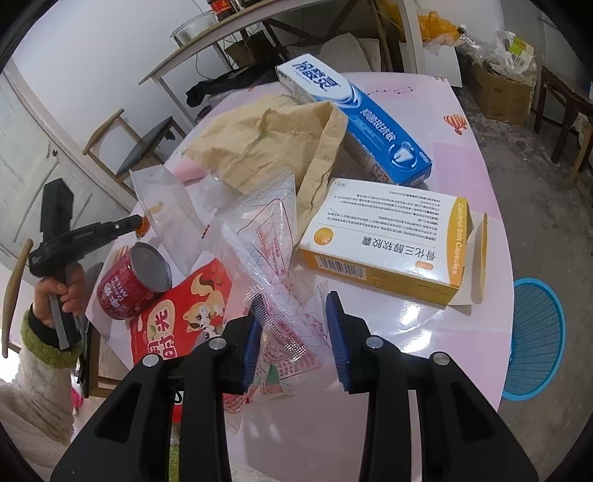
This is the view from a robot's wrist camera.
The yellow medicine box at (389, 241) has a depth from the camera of 5.5 inches.
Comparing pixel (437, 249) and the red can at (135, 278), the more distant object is the red can at (135, 278).
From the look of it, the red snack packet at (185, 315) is 7.3 inches from the camera.
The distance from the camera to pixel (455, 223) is 5.0 inches.
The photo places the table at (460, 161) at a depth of 7.4 inches.
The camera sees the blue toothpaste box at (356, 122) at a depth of 7.0 inches.
